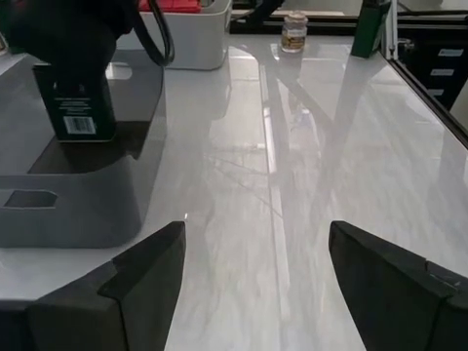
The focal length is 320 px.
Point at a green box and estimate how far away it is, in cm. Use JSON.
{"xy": [76, 98], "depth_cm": 29.9}
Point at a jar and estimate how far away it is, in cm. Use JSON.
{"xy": [295, 20], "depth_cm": 51.1}
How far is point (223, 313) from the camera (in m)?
0.207
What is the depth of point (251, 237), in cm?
25.2
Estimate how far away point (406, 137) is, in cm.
36.0
